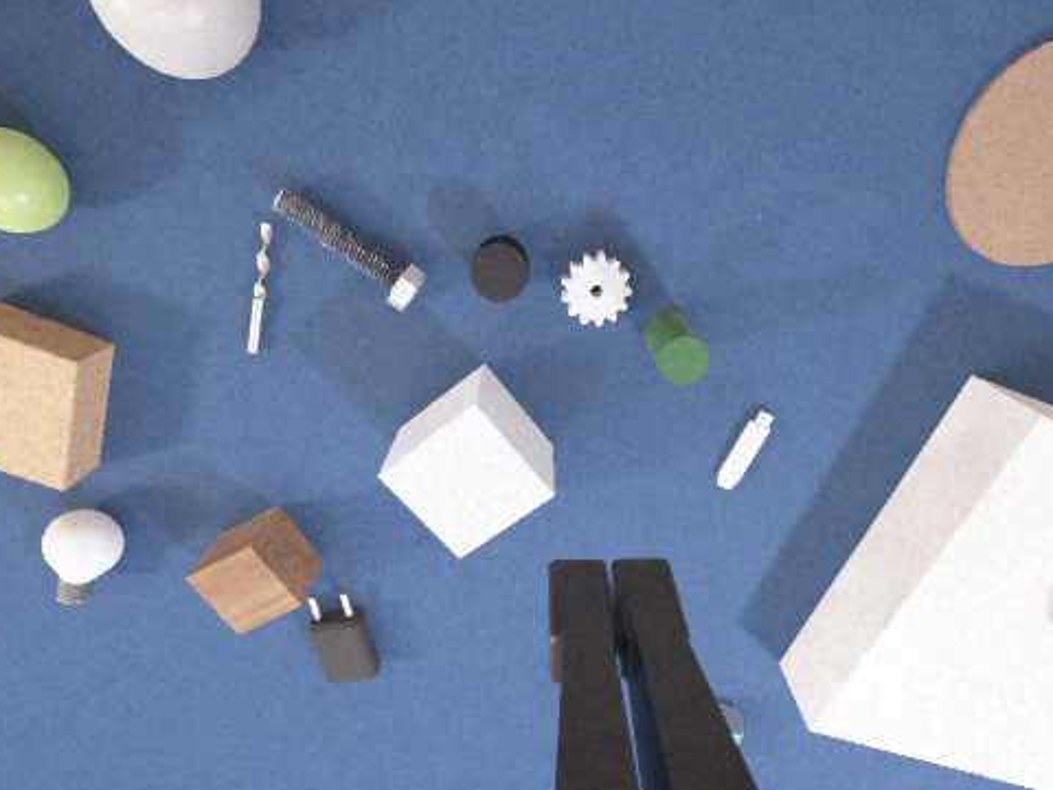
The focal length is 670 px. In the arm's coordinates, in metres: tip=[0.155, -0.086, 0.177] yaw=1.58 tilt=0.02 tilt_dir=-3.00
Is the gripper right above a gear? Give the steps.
Gear: pixel (599, 299)
Spot straight below the gripper: (561, 278)
Offset right in the image ~ 0.017 m
Offset up in the image ~ -0.007 m
Image right, in the arm's axes = (cos(yaw), sin(yaw)) = (cos(1.58), sin(1.58)) = (-0.009, 1.000)
Image up, in the arm's axes = (-sin(yaw), cos(yaw)) = (-1.000, -0.009)
Move = offset right * image right + offset up * image up = 0.017 * (-0.009, 1.000) + (-0.007) * (-1.000, -0.009) = (0.007, 0.017) m
Goal = tip + move = (0.155, -0.086) + (0.007, 0.017) = (0.162, -0.069) m
Length of the move = sqrt(0.007**2 + 0.017**2) = 0.018 m
Lined up (within 0.02 m)? 0.018 < 0.02, so yes
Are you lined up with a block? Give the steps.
Block: pixel (470, 464)
Spot straight below the gripper: (561, 278)
Offset right in the image ~ -0.043 m
Offset up in the image ~ -0.070 m
Image right, in the arm's axes = (cos(yaw), sin(yaw)) = (cos(1.58), sin(1.58)) = (-0.009, 1.000)
Image up, in the arm's axes = (-sin(yaw), cos(yaw)) = (-1.000, -0.009)
Move = offset right * image right + offset up * image up = -0.043 * (-0.009, 1.000) + (-0.070) * (-1.000, -0.009) = (0.070, -0.042) m
Goal = tip + move = (0.155, -0.086) + (0.070, -0.042) = (0.225, -0.128) m
Length of the move = sqrt(0.070**2 + (-0.042)**2) = 0.082 m
Lined up (within 0.02 m)? 0.082 >= 0.02, so no
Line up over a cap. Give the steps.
Cap: pixel (499, 268)
Spot straight below the gripper: (561, 278)
Offset right in the image ~ -0.028 m
Offset up in the image ~ 0.009 m
Image right, in the arm's axes = (cos(yaw), sin(yaw)) = (cos(1.58), sin(1.58)) = (-0.009, 1.000)
Image up, in the arm's axes = (-sin(yaw), cos(yaw)) = (-1.000, -0.009)
Move = offset right * image right + offset up * image up = -0.028 * (-0.009, 1.000) + 0.009 * (-1.000, -0.009) = (-0.009, -0.028) m
Goal = tip + move = (0.155, -0.086) + (-0.009, -0.028) = (0.146, -0.114) m
Length of the move = sqrt((-0.009)**2 + (-0.028)**2) = 0.029 m
Lined up before the move (within 0.02 m)? 0.029 >= 0.02, so no
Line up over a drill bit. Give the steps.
Drill bit: pixel (259, 290)
Spot straight below the gripper: (561, 278)
Offset right in the image ~ -0.142 m
Offset up in the image ~ -0.004 m
Image right, in the arm's axes = (cos(yaw), sin(yaw)) = (cos(1.58), sin(1.58)) = (-0.009, 1.000)
Image up, in the arm's axes = (-sin(yaw), cos(yaw)) = (-1.000, -0.009)
Move = offset right * image right + offset up * image up = -0.142 * (-0.009, 1.000) + (-0.004) * (-1.000, -0.009) = (0.005, -0.142) m
Goal = tip + move = (0.155, -0.086) + (0.005, -0.142) = (0.160, -0.228) m
Length of the move = sqrt(0.005**2 + (-0.142)**2) = 0.142 m
Lined up before the move (within 0.02 m)? 0.142 >= 0.02, so no
